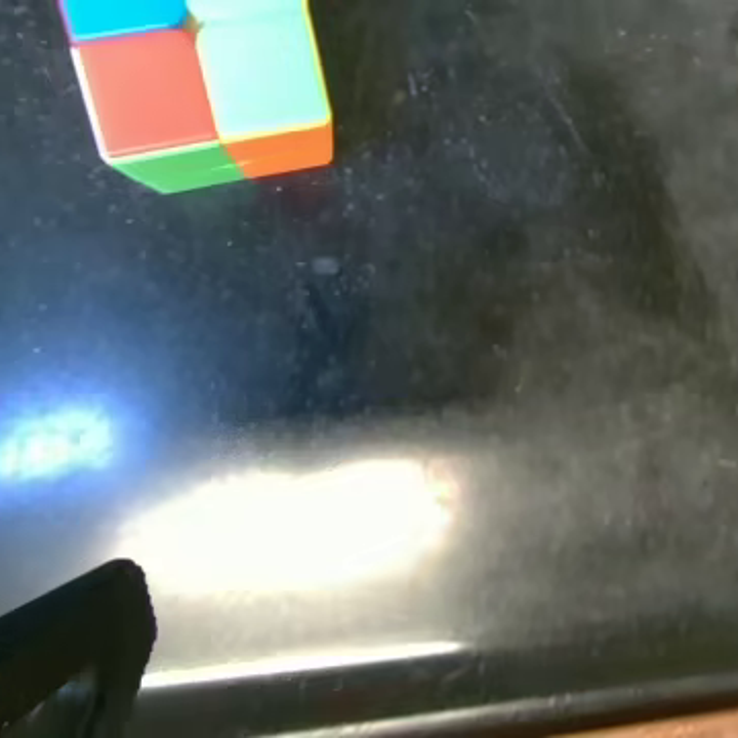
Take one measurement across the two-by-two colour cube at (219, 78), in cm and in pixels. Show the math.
Actual size ≈ 4.9 cm
Edges: (87, 102), (319, 60)
Apparent size = √((319 − 87)² + (102 − 60)²) = 236 px
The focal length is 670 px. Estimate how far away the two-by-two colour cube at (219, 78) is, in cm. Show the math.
Depth = focal length × actual size / apparent size = 670 × 4.9 / 236 = 13.9 cm
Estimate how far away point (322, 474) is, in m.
0.201
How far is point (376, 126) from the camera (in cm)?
19.4
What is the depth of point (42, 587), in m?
0.190
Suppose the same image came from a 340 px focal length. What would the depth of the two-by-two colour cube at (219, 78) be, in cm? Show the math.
Depth = focal length × actual size / apparent size = 340 × 4.9 / 236 = 7.1 cm
